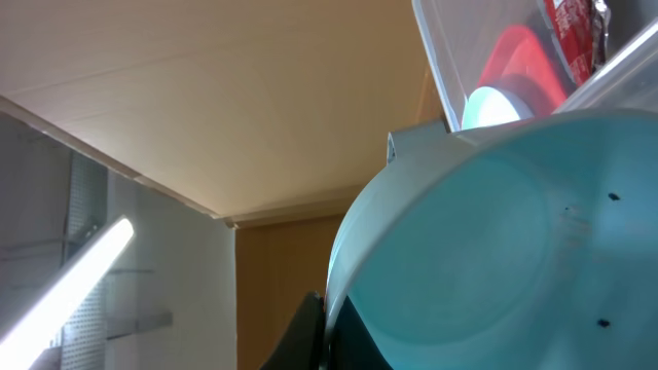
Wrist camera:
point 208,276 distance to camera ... 2.47 metres
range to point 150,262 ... 2.51 metres
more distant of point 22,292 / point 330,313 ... point 22,292
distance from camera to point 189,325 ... 2.36 metres
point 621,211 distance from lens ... 0.11 metres
